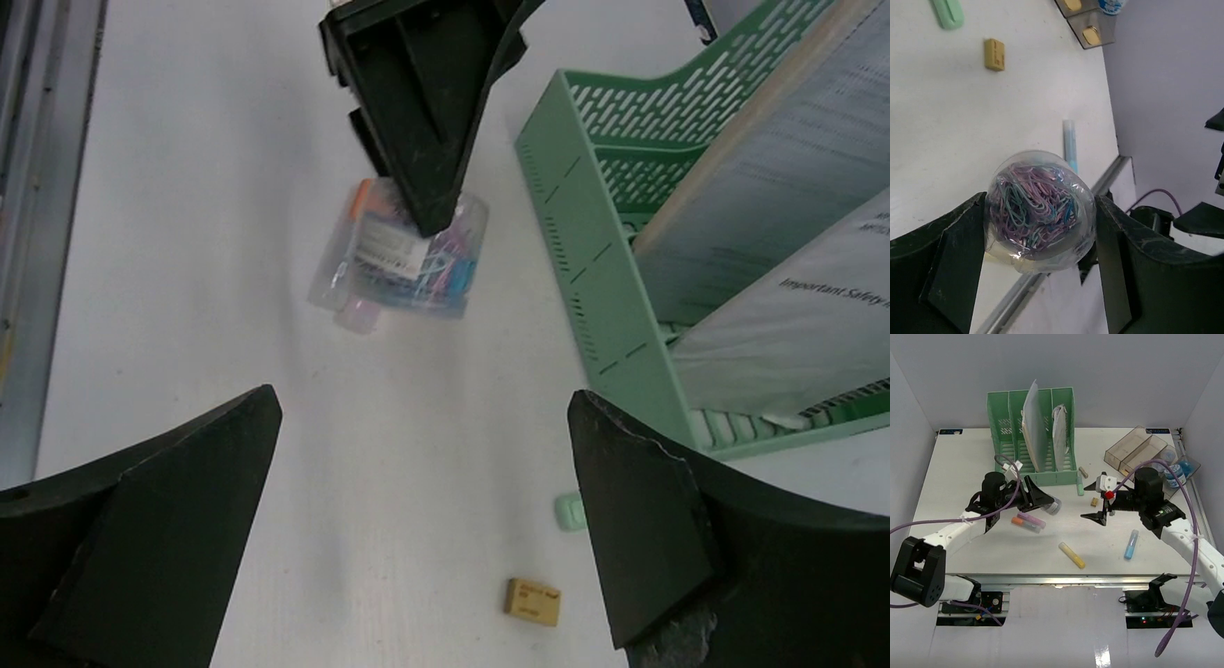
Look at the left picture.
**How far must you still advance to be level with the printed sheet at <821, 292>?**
Roughly 0.142 meters ahead of the tips.

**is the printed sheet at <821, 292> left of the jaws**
no

